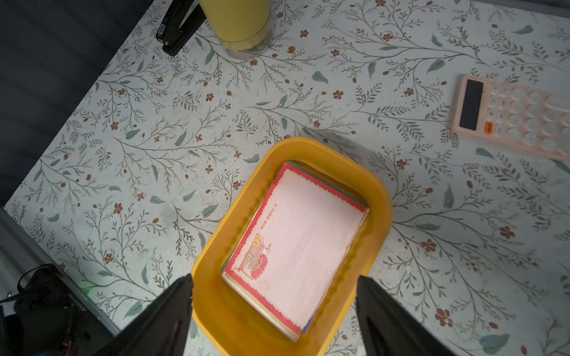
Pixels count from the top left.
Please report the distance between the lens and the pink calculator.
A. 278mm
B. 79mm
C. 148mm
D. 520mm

A.

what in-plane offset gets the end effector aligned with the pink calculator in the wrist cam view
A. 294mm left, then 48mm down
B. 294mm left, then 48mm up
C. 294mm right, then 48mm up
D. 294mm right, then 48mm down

C.

